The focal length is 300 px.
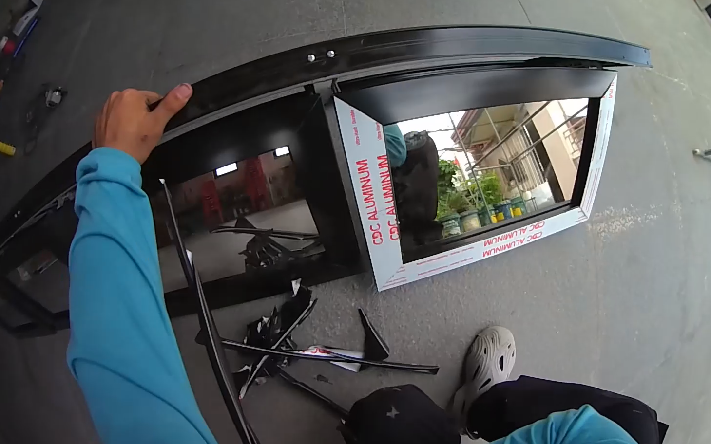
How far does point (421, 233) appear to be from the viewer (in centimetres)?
86.8

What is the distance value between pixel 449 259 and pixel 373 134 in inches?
11.90

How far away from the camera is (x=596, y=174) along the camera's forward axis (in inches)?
19.74

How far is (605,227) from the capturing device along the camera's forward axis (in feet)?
2.050

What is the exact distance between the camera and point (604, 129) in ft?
1.436

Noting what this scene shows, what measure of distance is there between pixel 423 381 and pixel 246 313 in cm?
41.2

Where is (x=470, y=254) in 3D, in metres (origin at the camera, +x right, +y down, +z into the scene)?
(0.228, 0.065, 0.567)

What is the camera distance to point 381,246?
51.3cm

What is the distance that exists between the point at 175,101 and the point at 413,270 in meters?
0.480

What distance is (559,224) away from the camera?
56.9 centimetres

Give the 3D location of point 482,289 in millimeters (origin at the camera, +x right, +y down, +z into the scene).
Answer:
(283, 152, 620)

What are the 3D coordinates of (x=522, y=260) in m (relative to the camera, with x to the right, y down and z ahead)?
(0.387, 0.090, 0.620)

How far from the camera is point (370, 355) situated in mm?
593

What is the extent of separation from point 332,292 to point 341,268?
0.058 metres

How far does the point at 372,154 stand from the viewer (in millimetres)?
409

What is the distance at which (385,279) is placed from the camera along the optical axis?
557mm

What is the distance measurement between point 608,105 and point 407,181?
1.490 ft
